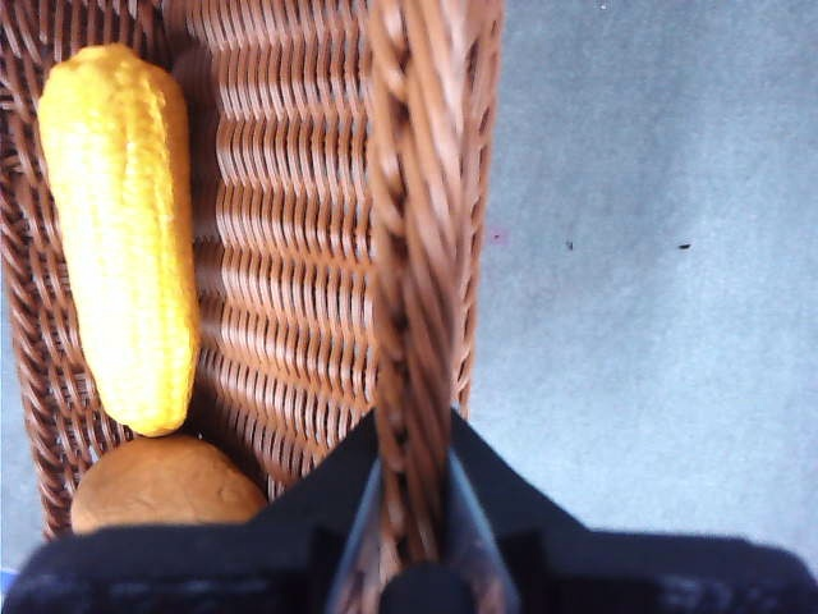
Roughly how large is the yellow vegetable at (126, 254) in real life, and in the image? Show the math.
True span: about 13.6 cm
Edge pixels: (105, 46), (144, 433)
Span in the image = sqrt((144 - 105)^2 + (433 - 46)^2) = 389 px
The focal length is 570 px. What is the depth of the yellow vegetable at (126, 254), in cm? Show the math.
Distance = focal length * true span / span in the image = 570 * 13.6 / 389 = 19.9 cm
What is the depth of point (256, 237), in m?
0.203
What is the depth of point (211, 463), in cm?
21.6
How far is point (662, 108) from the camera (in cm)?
28.1
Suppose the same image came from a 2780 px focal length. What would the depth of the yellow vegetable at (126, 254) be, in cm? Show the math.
Distance = focal length * true span / span in the image = 2780 * 13.6 / 389 = 97.2 cm
